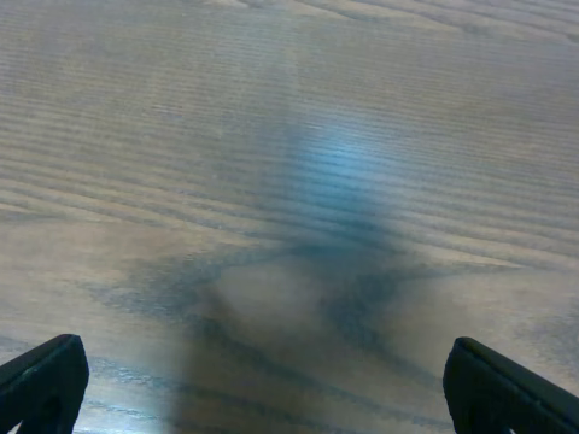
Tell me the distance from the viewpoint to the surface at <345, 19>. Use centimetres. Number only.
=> 28.8
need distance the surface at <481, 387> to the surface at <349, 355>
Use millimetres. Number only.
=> 114
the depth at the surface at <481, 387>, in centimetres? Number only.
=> 8.3
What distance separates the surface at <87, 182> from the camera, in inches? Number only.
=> 8.4
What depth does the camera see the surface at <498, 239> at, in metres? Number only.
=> 0.227
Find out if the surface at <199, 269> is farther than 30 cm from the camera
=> no
